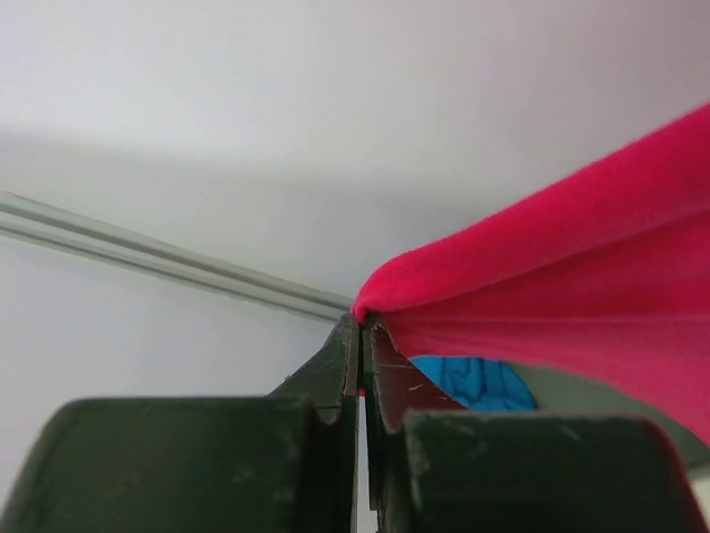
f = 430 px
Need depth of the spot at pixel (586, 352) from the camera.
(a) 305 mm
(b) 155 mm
(b)
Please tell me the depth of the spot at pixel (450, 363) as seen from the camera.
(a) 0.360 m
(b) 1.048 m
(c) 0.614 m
(c)
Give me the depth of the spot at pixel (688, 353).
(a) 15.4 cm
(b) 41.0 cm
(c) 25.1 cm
(a)
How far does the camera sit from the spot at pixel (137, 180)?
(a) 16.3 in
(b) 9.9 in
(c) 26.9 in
(a)
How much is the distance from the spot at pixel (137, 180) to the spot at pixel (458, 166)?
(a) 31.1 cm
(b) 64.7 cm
(a)
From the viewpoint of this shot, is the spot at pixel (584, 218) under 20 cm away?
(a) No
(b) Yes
(b)
